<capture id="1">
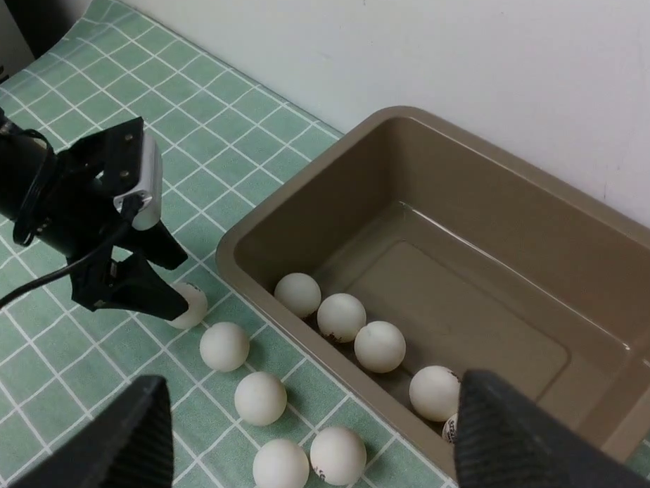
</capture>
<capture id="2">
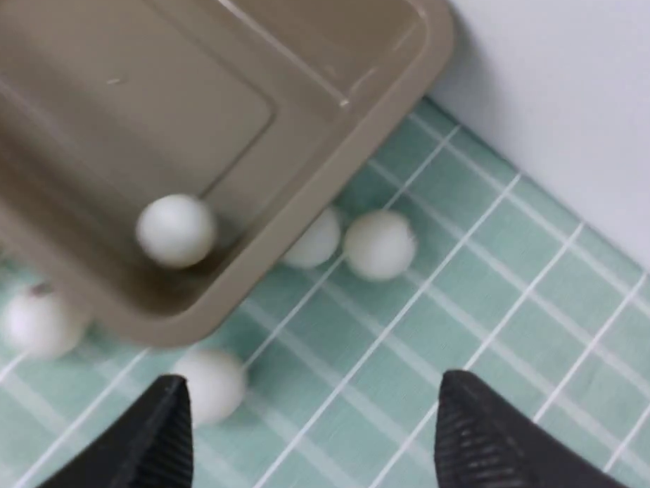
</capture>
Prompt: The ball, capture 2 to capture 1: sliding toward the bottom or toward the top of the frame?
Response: Toward the bottom.

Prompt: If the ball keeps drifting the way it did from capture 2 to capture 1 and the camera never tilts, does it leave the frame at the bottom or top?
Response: Bottom.

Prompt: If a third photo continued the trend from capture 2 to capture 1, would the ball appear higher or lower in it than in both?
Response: Lower.

